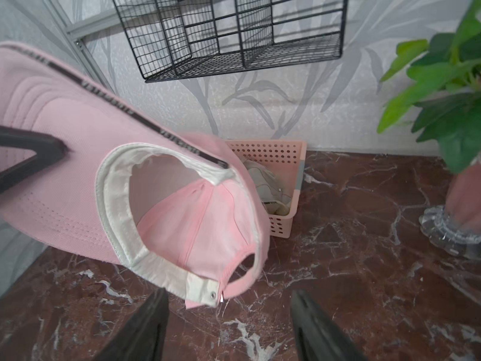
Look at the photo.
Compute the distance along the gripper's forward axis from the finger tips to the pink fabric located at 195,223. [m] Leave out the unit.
0.129

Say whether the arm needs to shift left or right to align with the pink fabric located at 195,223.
left

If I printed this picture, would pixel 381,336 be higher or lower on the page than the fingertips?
lower

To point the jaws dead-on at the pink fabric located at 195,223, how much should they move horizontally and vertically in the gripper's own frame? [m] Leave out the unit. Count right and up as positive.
[-0.040, -0.059]

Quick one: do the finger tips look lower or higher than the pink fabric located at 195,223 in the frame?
lower

